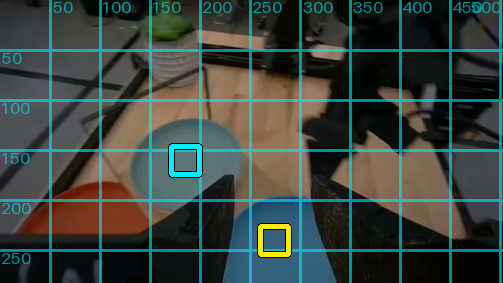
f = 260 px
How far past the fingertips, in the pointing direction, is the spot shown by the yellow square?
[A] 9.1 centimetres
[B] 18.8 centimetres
B
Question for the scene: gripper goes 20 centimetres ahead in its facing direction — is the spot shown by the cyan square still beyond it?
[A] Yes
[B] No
A
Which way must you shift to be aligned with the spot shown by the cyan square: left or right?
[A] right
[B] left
B
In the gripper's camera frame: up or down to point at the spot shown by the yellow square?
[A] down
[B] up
A
